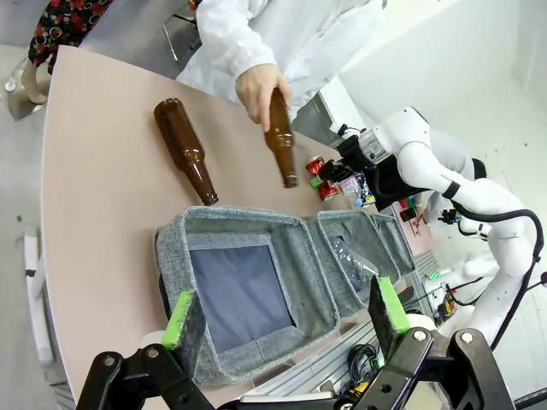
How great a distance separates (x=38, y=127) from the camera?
1.089m

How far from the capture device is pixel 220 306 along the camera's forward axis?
43.4 cm

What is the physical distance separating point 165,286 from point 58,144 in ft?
0.783

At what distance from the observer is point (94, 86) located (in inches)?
16.41

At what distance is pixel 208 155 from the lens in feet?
1.884

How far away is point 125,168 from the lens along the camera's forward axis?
1.358 feet

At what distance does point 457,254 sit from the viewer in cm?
266.2

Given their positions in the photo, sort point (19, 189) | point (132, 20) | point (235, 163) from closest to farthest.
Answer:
point (235, 163) → point (19, 189) → point (132, 20)

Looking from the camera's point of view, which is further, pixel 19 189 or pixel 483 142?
pixel 483 142

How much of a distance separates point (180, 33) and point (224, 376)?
8.243 ft

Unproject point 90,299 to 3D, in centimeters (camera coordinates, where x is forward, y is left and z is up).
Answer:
(29.8, 20.8, -10.2)

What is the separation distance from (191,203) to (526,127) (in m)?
3.325

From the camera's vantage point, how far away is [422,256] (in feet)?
6.941

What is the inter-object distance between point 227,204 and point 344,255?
1.304ft

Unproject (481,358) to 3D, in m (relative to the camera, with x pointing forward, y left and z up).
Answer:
(0.073, -0.065, -0.047)

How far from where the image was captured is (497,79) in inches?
93.31

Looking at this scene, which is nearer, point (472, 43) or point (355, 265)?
point (355, 265)

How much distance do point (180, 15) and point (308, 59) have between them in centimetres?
208.3

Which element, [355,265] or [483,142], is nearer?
[355,265]

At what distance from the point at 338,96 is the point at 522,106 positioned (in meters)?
2.317

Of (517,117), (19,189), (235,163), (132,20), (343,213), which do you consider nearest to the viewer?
(235,163)

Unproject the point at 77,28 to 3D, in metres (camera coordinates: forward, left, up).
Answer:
(0.905, 0.788, 0.728)

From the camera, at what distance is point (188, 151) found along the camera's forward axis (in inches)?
18.57
